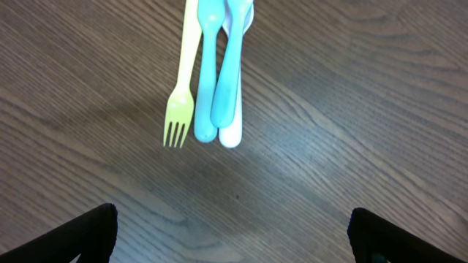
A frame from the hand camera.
How far laterally do the gripper fingers have to travel to be aligned with the spoon seen at 231,132? (Unit: centimeters) Use a full sentence.

The lateral shift required before the jaws line up with the spoon seen at 231,132 is 0.3 centimeters to the left.

How far apart are the jaw tips and the yellow fork? (Unit: centimeters) Tell me briefly.

Distance from the fingertips to the yellow fork: 15.0 centimeters.

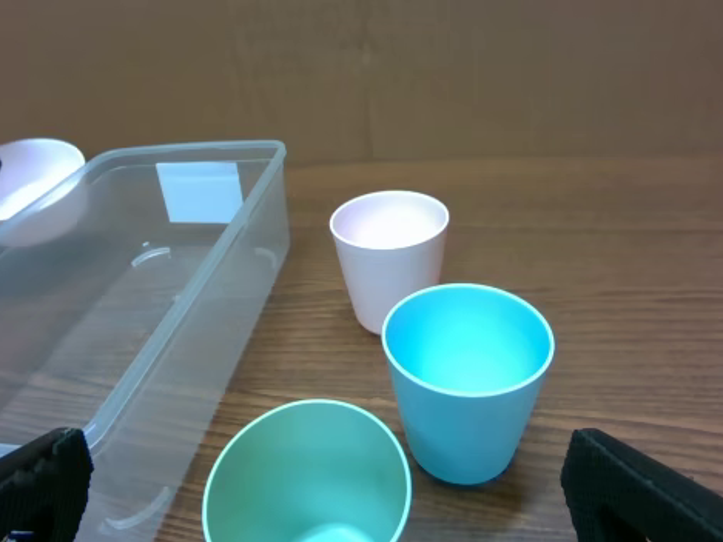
How far laterally do the gripper fingers have to travel to be aligned with the container seen at 82,330? (Unit: centimeters) Use a full sentence.

The lateral shift required before the jaws line up with the container seen at 82,330 is 19.8 centimeters to the left.

How far apart are the jaw tips and the green cup seen at 309,493? (Unit: centimeters) Reply in plain English.

Distance from the fingertips to the green cup seen at 309,493: 15.1 centimeters.

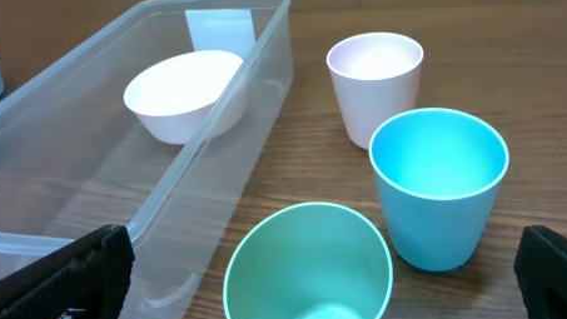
How far laterally do the gripper fingers have to travel to be aligned with the green cup? (Unit: centimeters) Use a full sentence.

The lateral shift required before the jaws line up with the green cup is 0.5 centimeters to the left.

How far apart are the jaw tips and the container seen at 55,169? (Unit: centimeters) Reply in plain English.

Distance from the fingertips to the container seen at 55,169: 34.1 centimeters.

